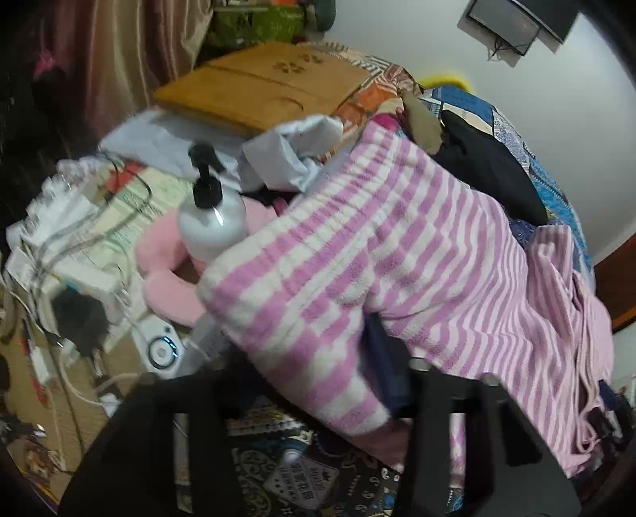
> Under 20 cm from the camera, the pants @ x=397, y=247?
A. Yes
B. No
A
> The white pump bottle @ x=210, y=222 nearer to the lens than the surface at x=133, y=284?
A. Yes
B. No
A
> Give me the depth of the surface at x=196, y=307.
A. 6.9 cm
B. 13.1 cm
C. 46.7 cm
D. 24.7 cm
D
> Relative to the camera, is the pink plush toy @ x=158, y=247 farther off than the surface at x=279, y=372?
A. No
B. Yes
B
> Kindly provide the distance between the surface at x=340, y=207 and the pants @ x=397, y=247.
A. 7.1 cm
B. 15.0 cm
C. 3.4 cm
C
